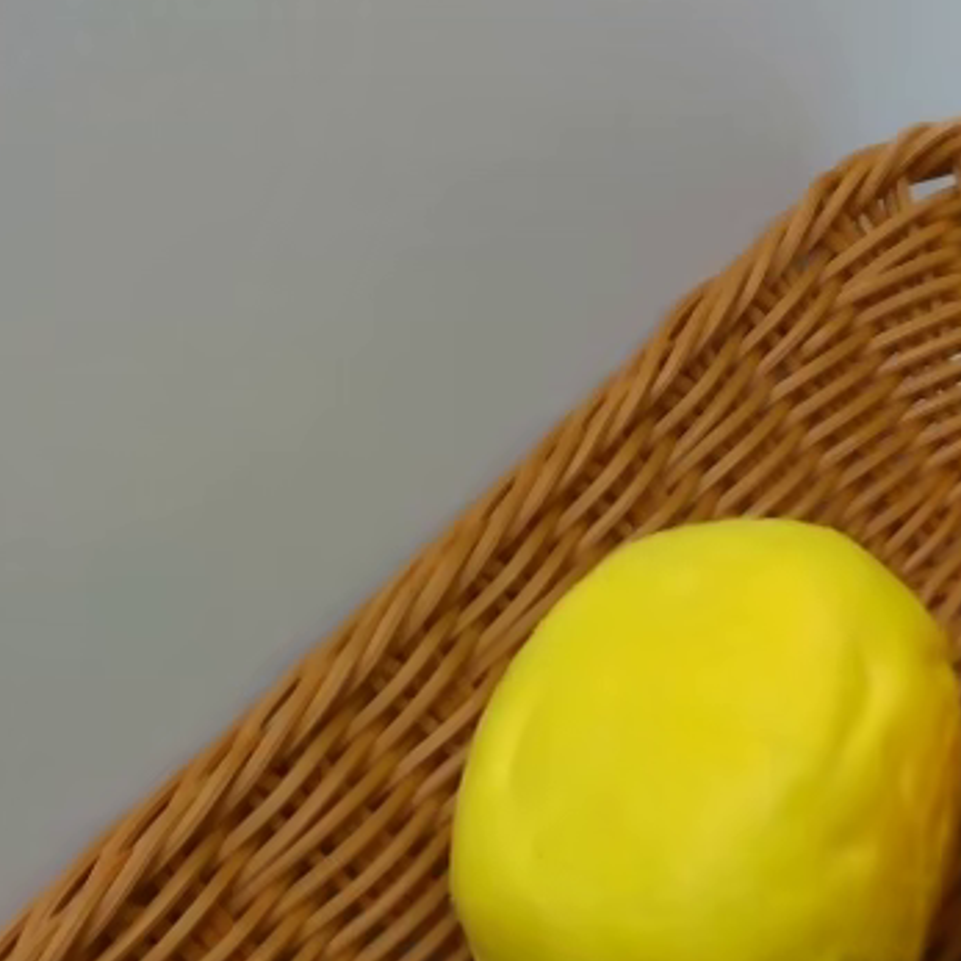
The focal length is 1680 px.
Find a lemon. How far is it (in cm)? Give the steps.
Pixel: (715, 768)
Endpoints: (478, 734), (944, 870)
Span in the image = √((944 − 478)² + (870 − 734)²) = 485 px
Actual span ≈ 6.0 cm
Distance from the camera = focal length × actual span / span in the image = 1680 × 6.0 / 485 = 20.8 cm
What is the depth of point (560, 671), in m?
0.212
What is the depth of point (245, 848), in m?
0.231
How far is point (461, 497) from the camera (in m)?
0.262
